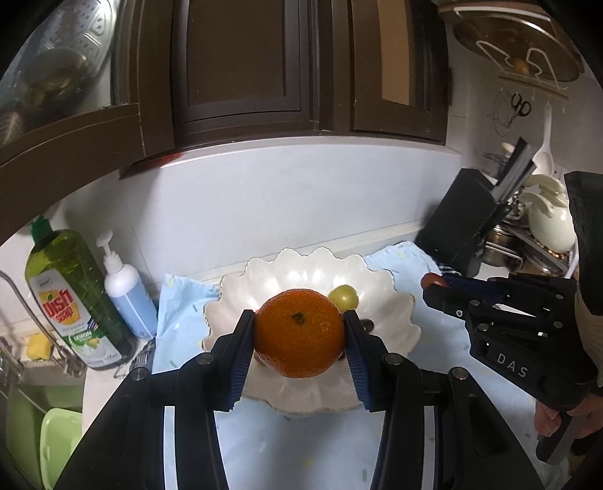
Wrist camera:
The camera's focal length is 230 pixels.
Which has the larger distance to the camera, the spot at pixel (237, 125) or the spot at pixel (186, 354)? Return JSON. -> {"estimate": "spot at pixel (237, 125)"}
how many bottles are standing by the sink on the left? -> Two bottles
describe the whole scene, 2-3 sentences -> This is a kitchen counter with a light blue cloth and a white wavy-edged dish in the middle, with an orange citrus fruit between the gripper's jaws in front of it. Cleaning supplies and a sink are on the left, and a dark knife block and cookware are on the right, with dark brown cabinets above. A second black gripper, held by a person, comes in from the right.
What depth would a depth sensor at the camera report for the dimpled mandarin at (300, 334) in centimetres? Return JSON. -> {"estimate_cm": 9.5}
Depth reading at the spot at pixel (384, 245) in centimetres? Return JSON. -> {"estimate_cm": 49.9}
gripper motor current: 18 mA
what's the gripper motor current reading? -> The gripper motor current is 18 mA.
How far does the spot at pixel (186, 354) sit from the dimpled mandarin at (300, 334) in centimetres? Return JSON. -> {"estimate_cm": 28.3}
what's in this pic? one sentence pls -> A black gripper is holding an orange citrus fruit above a white scalloped dish on a kitchen counter.
